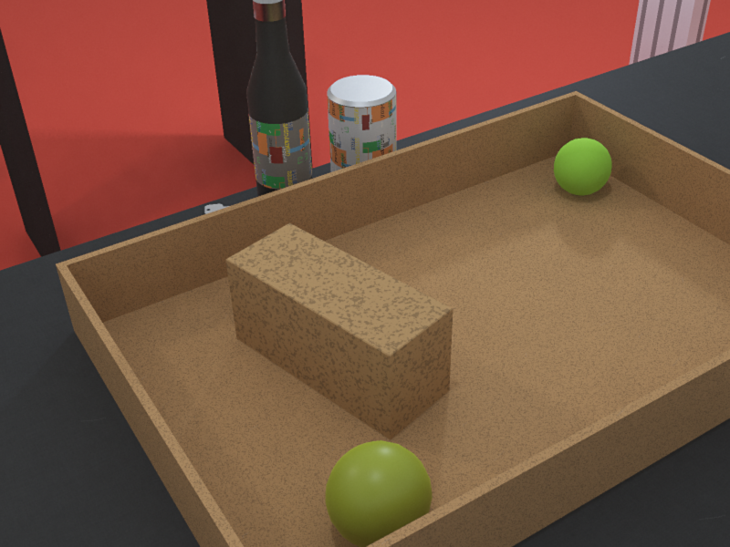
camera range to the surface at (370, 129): 956 millimeters
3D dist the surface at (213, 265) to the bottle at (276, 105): 168 millimeters
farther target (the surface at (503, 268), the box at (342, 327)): the surface at (503, 268)
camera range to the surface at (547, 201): 979 millimeters
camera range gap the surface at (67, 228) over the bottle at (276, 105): 1592 millimeters
